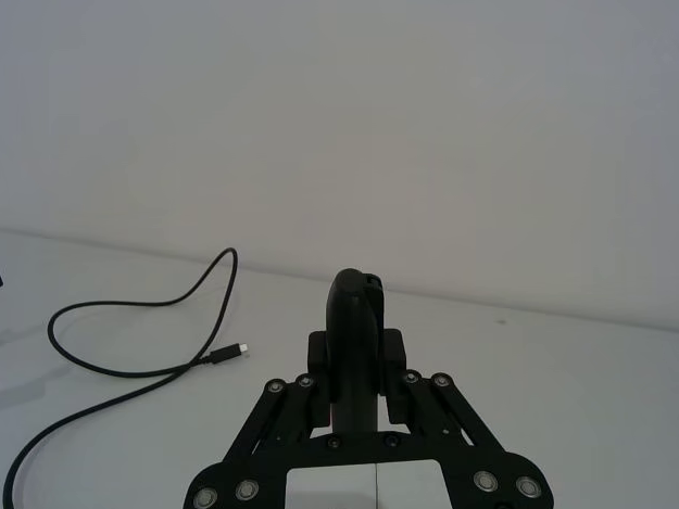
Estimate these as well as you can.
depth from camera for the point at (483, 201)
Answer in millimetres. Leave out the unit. 476
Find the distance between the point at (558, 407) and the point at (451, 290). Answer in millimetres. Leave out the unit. 185
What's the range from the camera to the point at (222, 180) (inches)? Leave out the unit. 21
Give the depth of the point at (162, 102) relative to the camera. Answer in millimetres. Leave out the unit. 490
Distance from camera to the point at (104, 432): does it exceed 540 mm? no
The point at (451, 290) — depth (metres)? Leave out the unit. 0.53
